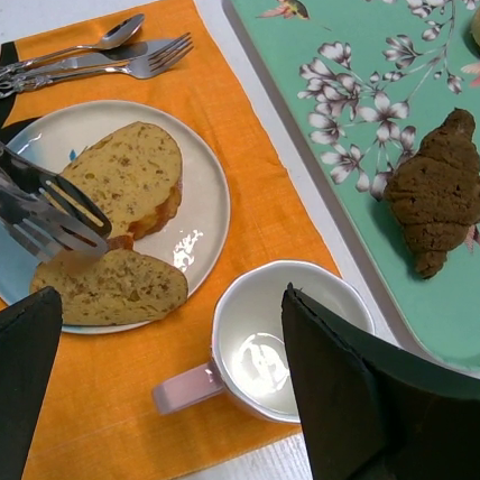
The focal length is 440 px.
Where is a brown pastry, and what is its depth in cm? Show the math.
Pixel: (436, 193)
Endpoints: (406, 159), (475, 223)
Size in the image = √((475 − 406)² + (223 − 159)²) = 94 px
True size ≈ 6.9 cm
Depth = focal length × true size ÷ size in the image = 440 × 6.9 ÷ 94 = 32.3 cm
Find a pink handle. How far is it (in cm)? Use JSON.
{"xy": [190, 388], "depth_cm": 22.4}
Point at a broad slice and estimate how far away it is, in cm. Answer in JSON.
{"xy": [128, 174], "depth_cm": 34.5}
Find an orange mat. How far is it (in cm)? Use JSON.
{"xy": [268, 222], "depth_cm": 35.7}
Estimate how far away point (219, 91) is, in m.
0.406
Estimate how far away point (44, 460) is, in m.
0.293
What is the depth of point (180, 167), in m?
0.347
